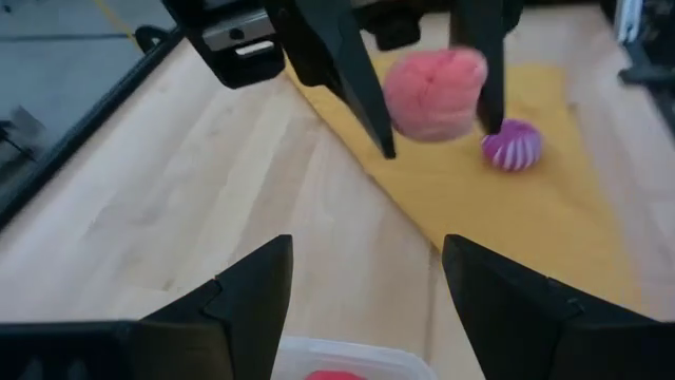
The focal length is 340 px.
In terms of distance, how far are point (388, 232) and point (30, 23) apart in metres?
4.471

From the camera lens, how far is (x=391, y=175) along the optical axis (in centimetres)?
35.7

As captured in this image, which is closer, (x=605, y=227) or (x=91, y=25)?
(x=605, y=227)

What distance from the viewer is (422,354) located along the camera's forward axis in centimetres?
25.1

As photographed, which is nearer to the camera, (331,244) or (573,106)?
(331,244)

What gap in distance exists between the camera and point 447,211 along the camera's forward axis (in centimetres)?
31.9

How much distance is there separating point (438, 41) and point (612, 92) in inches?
9.42

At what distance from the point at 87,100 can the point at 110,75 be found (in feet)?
0.965

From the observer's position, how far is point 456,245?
0.322ft

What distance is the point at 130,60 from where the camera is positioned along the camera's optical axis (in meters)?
2.438

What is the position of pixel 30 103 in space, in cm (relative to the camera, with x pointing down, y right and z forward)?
(-58.5, -204.4, 222.6)

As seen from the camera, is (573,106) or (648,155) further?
(573,106)

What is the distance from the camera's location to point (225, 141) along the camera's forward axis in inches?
17.59

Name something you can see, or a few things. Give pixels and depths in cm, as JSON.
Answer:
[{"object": "fruit", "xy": [435, 93], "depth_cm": 8.9}]

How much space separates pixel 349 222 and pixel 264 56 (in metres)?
0.197

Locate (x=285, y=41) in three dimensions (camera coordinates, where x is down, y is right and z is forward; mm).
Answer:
(-64, -23, 144)

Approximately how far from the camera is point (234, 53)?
16.7 cm

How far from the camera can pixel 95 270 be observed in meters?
0.345
